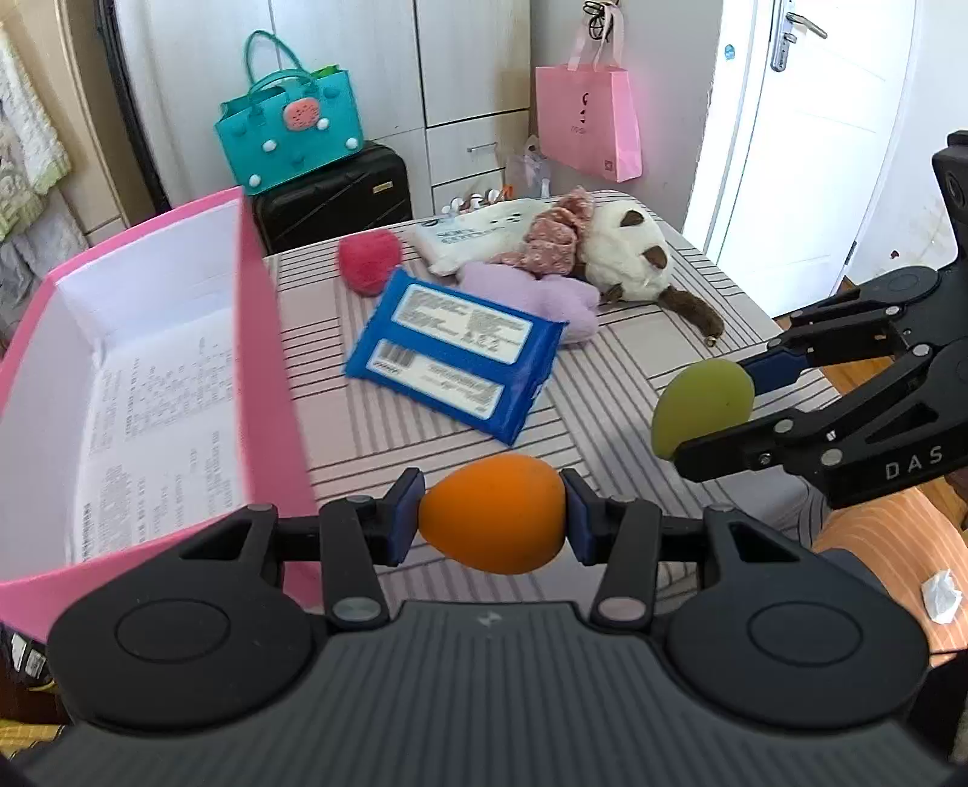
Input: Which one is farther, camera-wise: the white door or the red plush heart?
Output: the white door
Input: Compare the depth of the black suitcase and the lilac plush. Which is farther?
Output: the black suitcase
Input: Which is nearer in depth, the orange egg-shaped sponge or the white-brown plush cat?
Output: the orange egg-shaped sponge
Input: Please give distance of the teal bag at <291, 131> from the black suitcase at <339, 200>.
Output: 19.1 centimetres
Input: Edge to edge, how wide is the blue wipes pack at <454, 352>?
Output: 7.7 centimetres
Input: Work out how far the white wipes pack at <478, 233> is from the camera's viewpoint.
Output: 37.8 centimetres
